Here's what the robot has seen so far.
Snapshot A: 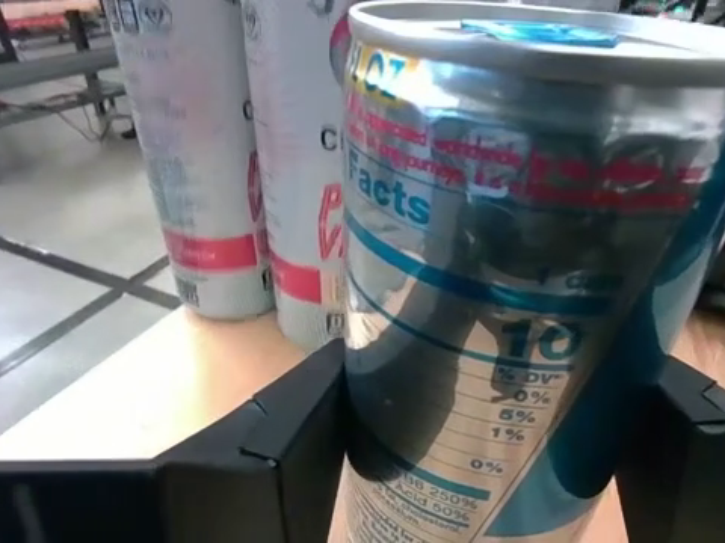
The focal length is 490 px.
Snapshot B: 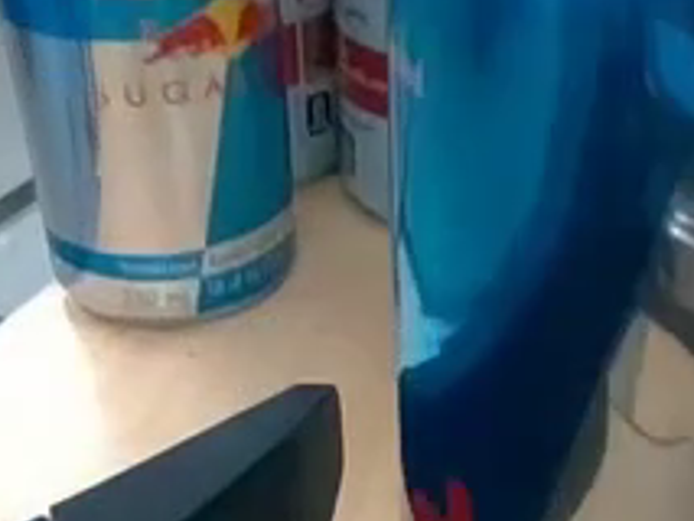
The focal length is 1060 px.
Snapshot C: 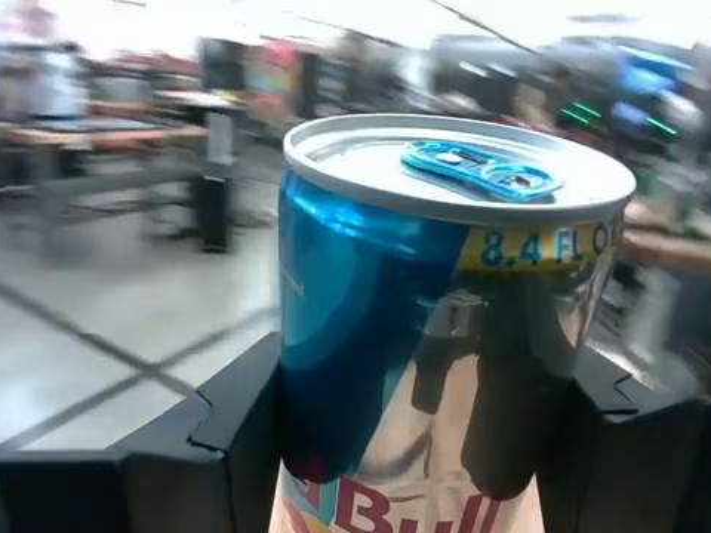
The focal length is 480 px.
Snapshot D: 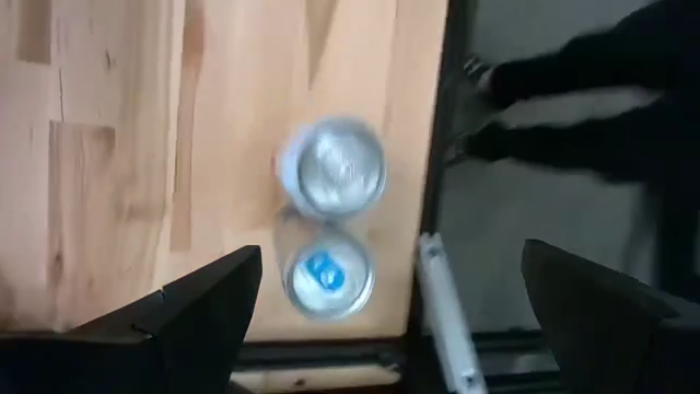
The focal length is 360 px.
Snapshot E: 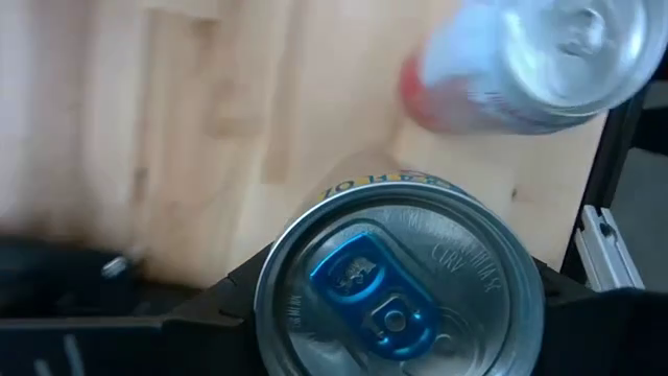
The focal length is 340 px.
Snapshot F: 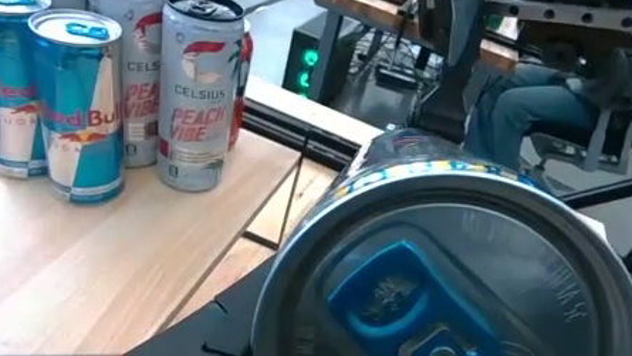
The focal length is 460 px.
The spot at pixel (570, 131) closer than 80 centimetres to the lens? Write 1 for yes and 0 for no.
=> 0
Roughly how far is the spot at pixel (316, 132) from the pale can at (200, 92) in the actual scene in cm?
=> 45.2 centimetres.
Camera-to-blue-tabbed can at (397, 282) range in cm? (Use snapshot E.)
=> 6.2 centimetres.
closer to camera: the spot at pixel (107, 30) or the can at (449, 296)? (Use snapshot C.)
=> The can at (449, 296).
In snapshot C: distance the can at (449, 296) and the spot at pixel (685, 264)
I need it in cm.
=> 159.8 centimetres.
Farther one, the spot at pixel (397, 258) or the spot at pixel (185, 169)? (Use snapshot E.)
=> The spot at pixel (185, 169).
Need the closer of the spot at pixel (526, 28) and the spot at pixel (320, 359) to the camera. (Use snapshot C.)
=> The spot at pixel (320, 359).
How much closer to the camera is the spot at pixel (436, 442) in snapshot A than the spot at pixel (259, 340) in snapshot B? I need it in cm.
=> 15.9 centimetres.
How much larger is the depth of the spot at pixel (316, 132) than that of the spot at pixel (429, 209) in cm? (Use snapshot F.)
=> 73.5 centimetres.
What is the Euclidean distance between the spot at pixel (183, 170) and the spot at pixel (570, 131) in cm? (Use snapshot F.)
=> 191.9 centimetres.
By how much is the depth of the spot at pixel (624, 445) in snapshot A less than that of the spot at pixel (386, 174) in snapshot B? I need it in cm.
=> 18.7 centimetres.
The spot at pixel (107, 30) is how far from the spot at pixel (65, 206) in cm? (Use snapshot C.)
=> 156.3 centimetres.
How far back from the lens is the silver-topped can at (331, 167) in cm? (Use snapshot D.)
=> 20.2 centimetres.
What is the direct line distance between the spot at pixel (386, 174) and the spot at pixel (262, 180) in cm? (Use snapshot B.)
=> 4.0 centimetres.
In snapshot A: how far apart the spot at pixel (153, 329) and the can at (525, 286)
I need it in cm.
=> 20.8 centimetres.
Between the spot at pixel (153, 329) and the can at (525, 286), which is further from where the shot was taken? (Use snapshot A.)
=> The spot at pixel (153, 329).
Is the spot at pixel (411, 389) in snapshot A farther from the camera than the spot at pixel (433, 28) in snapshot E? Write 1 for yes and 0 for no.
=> 0
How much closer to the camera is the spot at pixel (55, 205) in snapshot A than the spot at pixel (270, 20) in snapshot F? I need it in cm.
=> 88.4 centimetres.
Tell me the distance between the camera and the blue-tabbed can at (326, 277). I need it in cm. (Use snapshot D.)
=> 19.9 centimetres.
